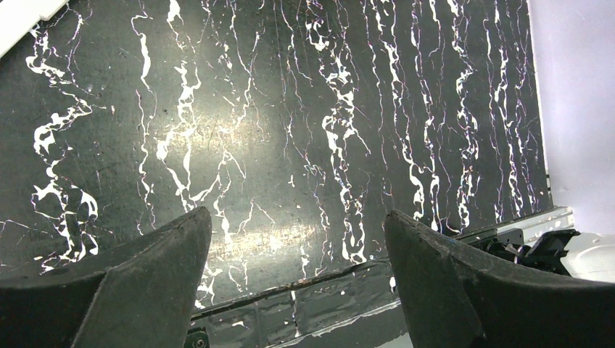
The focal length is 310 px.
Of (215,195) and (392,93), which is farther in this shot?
(392,93)

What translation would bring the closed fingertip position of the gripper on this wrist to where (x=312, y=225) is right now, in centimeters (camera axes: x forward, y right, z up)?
(27.4, 1.6, -4.8)

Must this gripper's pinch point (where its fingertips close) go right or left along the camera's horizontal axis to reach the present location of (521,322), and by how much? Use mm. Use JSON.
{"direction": "right", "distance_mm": 43}

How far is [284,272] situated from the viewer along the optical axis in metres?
0.404

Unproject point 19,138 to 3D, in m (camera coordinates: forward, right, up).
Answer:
(0.293, -0.267, 0.036)

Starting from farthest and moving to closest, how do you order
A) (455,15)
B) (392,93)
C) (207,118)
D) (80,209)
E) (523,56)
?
(523,56) > (455,15) > (392,93) > (207,118) > (80,209)

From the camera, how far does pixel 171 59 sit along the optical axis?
0.354 m

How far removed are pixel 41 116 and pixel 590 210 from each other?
37.82 inches

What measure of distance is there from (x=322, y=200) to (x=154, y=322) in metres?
0.346

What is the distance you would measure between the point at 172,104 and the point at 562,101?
2.579 ft

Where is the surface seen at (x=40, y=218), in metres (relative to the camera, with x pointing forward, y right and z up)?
(0.297, -0.252, -0.040)

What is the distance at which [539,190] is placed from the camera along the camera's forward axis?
658 mm

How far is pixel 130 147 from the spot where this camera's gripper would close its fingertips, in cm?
26.2

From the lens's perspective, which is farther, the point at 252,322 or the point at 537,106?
the point at 537,106

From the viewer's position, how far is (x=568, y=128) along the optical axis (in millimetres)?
671

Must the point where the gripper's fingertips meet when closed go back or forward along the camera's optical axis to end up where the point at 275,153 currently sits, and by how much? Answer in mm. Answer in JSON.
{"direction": "forward", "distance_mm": 254}

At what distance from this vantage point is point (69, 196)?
1.010ft

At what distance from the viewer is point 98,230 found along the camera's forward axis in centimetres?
31.8

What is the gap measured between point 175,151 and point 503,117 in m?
0.607

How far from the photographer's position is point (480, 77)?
23.09 inches

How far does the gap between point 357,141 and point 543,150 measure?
490 millimetres

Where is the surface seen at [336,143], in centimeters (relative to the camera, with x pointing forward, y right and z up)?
(44.4, 4.8, 4.8)

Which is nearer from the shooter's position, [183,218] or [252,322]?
[183,218]

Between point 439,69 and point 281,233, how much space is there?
1.292 ft

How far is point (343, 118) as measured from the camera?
450mm

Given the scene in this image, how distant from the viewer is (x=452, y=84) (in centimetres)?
55.1

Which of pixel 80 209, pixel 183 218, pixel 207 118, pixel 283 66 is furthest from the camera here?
pixel 283 66
